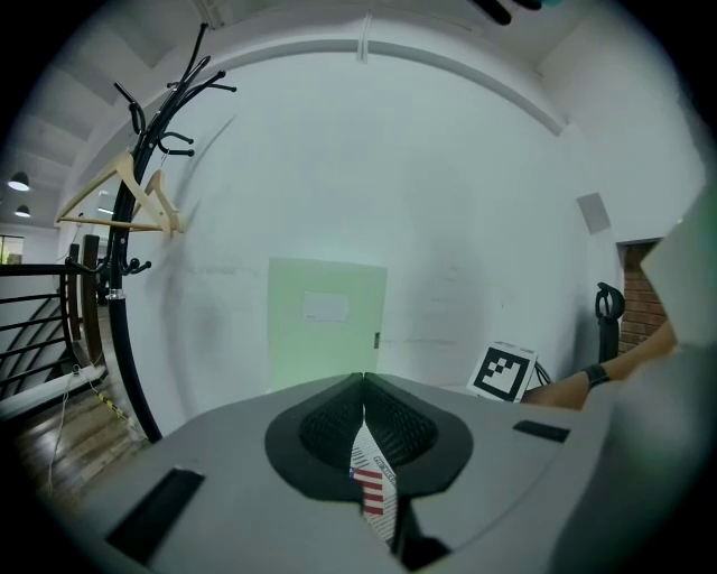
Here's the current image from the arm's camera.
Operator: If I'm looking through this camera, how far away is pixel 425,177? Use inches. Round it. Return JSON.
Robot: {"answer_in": 17}
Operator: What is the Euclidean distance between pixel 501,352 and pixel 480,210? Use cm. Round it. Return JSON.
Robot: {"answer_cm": 48}
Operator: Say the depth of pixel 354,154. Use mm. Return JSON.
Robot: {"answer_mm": 412}
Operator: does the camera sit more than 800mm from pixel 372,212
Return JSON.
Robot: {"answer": false}
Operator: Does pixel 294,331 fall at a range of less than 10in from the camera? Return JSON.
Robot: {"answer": false}
